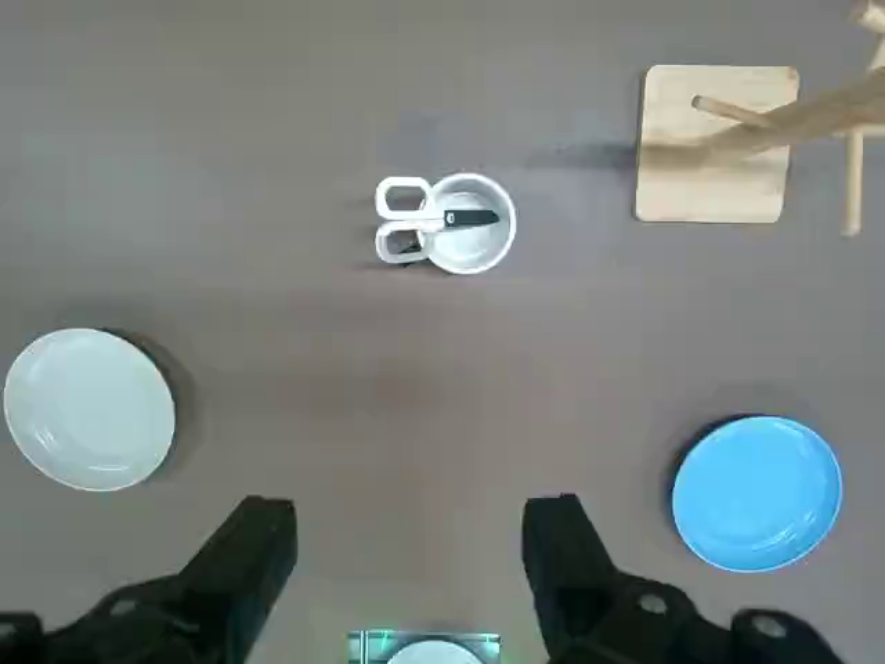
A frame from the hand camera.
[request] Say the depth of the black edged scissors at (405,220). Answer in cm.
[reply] around 49.1 centimeters
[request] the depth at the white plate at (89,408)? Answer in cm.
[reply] around 64.2 centimeters
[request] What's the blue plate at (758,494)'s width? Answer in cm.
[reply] around 20.0 centimeters
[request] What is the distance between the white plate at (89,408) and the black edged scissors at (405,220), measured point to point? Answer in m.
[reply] around 0.465 meters
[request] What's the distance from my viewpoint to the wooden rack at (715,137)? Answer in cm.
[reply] around 56.1 centimeters
